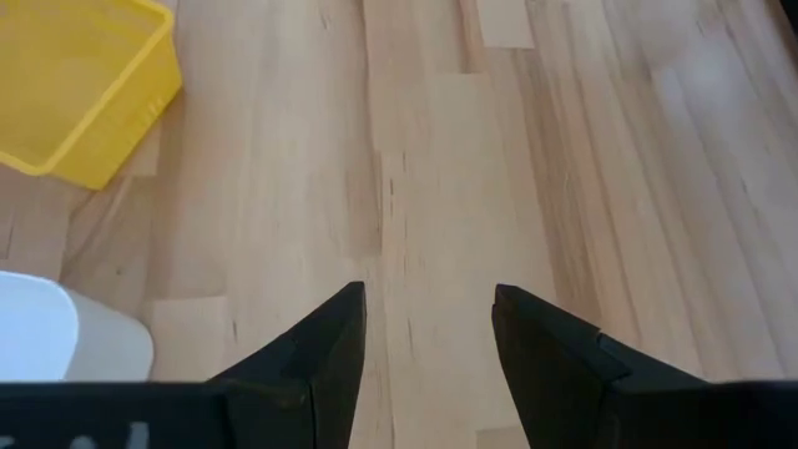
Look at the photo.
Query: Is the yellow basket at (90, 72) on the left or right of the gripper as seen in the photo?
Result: Looks like left.
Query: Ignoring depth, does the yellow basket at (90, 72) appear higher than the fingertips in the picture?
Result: Yes.
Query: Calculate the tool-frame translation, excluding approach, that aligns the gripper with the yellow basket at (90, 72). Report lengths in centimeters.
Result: You'd move 21.4cm left and 5.8cm up.
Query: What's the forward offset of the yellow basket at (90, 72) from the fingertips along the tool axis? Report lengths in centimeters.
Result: Approx. 18.9cm.
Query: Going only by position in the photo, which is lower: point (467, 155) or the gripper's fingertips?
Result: The gripper's fingertips are lower in the photo.
